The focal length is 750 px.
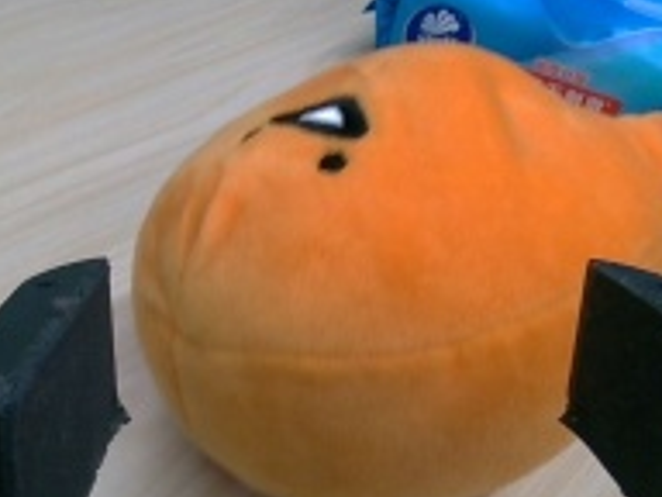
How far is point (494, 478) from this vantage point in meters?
0.167

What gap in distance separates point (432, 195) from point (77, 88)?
0.868ft

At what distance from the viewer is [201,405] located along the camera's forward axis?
0.503 ft

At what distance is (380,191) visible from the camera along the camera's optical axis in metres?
0.145

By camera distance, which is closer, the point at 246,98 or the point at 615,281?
the point at 615,281

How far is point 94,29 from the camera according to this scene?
1.334ft

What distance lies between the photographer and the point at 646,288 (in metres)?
0.094

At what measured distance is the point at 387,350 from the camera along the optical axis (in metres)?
0.139

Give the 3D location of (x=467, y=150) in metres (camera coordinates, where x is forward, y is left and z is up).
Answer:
(0.153, -0.027, 0.020)

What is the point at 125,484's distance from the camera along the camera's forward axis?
0.202 meters

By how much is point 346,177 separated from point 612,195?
6.0 cm

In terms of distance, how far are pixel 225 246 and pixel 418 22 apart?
0.866ft

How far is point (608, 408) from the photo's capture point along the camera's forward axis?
97 millimetres

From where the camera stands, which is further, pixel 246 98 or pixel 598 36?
pixel 246 98

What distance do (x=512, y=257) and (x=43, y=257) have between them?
0.598 feet

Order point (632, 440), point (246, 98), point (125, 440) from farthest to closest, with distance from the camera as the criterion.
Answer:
point (246, 98) > point (125, 440) > point (632, 440)

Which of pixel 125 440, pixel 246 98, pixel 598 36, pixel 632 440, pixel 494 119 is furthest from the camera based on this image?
pixel 246 98

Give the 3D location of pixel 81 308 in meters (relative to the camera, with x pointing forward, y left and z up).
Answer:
(0.085, 0.029, -0.007)

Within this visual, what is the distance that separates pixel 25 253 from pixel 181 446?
102 millimetres

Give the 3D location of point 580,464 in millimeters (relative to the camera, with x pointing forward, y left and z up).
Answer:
(228, -74, -65)

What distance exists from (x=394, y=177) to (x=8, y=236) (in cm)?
18.1

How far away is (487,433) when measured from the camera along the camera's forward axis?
153 millimetres

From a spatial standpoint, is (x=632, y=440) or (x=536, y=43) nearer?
(x=632, y=440)
